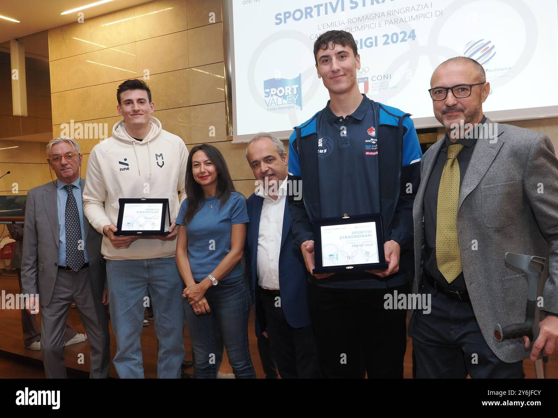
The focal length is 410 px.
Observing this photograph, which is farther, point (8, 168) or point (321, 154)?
point (8, 168)

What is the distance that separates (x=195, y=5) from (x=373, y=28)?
2.52m

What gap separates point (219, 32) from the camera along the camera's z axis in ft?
16.8

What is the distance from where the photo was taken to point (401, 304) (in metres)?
1.65

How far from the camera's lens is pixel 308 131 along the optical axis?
181 centimetres

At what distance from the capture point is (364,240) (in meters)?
1.60

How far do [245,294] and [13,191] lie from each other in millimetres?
8251

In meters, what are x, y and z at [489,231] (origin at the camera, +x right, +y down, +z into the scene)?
(0.75, 0.08, 1.45)

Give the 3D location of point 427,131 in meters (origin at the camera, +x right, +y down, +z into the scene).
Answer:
(1.48, -0.77, 4.06)

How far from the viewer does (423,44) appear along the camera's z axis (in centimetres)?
382

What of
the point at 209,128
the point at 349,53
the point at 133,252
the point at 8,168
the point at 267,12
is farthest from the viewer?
the point at 8,168

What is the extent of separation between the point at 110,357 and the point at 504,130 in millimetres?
3149

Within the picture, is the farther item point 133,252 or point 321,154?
point 133,252

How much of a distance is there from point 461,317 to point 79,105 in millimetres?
6485

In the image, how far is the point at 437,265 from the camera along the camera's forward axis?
1.55 meters

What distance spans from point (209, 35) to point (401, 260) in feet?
14.7

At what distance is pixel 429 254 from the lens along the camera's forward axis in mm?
1602

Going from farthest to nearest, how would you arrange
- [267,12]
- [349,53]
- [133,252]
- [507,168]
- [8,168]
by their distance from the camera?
[8,168] > [267,12] > [133,252] > [349,53] > [507,168]

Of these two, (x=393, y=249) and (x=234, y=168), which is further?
(x=234, y=168)

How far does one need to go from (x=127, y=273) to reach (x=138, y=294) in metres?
0.15

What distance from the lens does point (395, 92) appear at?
3969mm

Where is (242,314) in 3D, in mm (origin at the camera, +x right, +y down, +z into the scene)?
(-200, 575, 2222)

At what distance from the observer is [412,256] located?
176 centimetres
